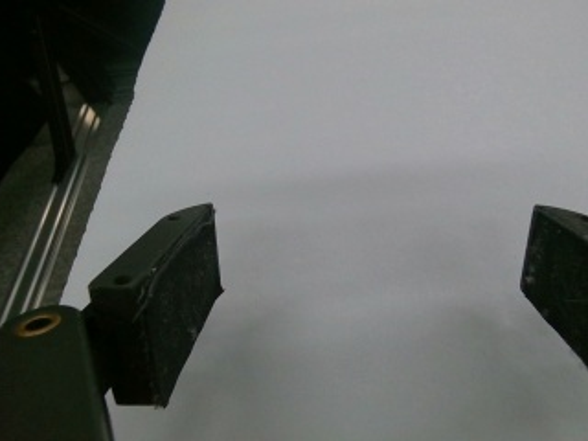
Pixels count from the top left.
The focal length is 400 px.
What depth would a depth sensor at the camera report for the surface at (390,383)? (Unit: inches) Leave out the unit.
4.8
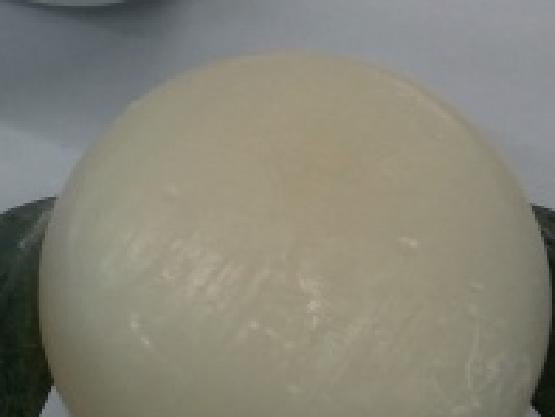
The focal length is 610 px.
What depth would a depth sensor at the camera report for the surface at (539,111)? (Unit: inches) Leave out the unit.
5.8
